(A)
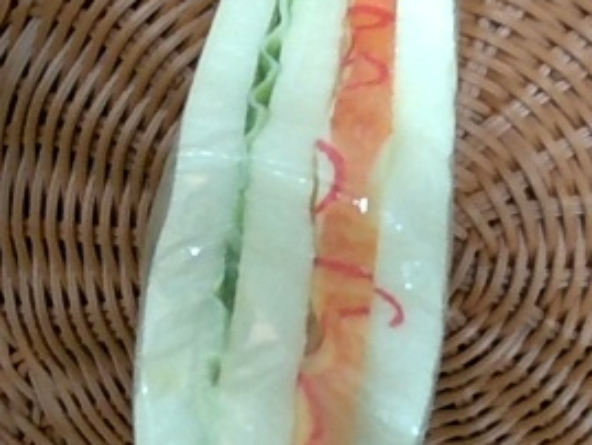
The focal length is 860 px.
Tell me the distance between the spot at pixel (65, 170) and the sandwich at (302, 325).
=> 10.7 cm
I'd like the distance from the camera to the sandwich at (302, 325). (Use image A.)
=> 13.6 cm
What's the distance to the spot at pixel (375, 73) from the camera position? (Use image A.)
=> 15.7 cm
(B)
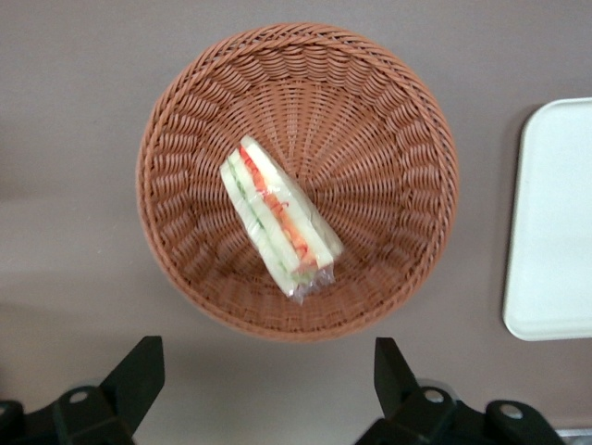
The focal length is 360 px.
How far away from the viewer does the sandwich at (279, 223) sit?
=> 28.6 cm
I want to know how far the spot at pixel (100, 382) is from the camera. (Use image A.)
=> 23.4 cm
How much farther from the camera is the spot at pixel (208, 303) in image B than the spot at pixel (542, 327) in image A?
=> 14.2 cm
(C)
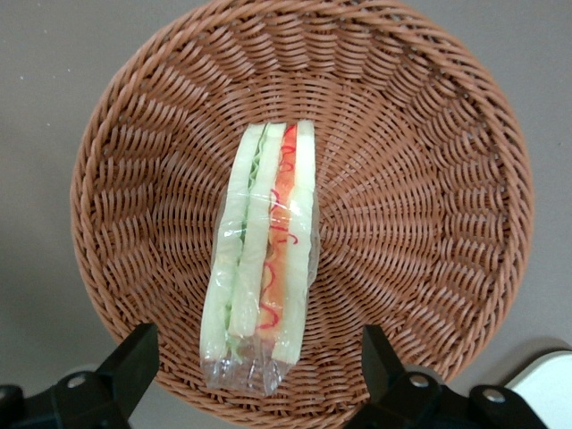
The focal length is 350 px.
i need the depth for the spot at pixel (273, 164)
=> 20.5 cm
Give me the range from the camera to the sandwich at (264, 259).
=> 17.4 cm
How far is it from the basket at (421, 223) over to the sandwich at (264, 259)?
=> 14.0 cm
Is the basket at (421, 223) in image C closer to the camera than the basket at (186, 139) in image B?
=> Yes
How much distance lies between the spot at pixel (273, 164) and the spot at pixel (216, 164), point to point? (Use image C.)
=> 6.4 cm
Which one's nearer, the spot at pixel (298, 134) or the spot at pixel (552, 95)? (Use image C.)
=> The spot at pixel (298, 134)
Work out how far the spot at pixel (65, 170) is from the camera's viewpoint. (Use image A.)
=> 22.0 cm
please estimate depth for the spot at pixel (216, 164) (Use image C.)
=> 25.2 cm
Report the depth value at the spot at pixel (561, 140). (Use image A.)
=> 20.4 cm
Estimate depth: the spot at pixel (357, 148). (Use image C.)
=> 24.6 cm
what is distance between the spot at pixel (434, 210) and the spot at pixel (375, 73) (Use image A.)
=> 2.9 cm
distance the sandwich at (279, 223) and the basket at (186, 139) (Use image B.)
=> 13.3 cm
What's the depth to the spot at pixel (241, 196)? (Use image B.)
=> 31.5 cm
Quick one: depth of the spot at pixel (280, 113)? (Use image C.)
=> 24.4 cm
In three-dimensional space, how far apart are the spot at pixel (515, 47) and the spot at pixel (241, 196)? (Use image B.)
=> 29.5 cm
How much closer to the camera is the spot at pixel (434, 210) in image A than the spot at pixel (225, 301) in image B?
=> 22.2 cm
